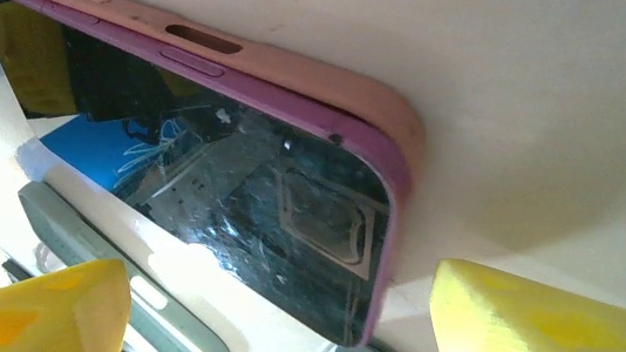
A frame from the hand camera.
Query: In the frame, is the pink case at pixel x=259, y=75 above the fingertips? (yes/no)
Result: yes
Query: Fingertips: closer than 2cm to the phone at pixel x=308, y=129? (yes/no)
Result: no
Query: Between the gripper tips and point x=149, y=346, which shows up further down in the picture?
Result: point x=149, y=346
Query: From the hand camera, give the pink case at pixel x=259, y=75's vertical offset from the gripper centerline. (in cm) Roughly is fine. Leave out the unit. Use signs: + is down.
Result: -4
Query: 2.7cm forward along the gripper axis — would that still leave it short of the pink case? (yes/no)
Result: no
